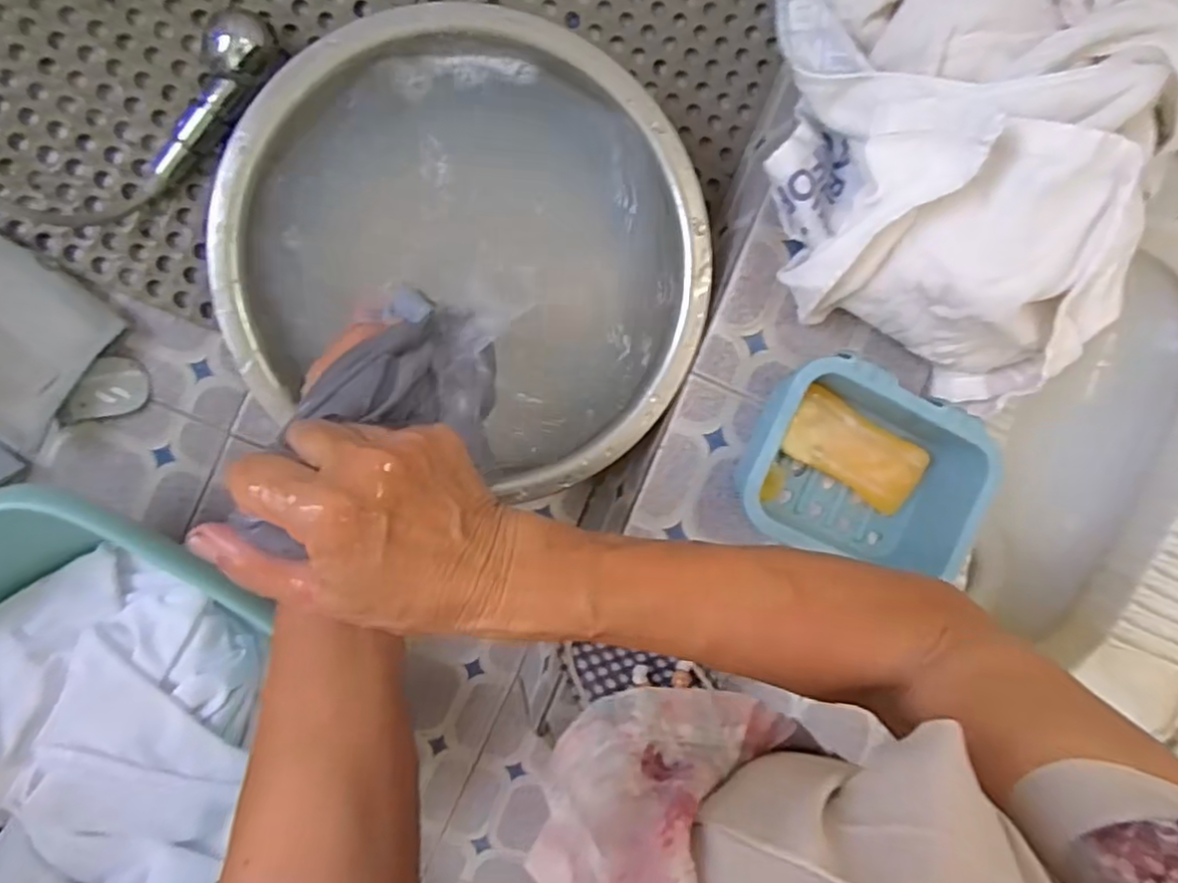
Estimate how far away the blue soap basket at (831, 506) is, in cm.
48.2
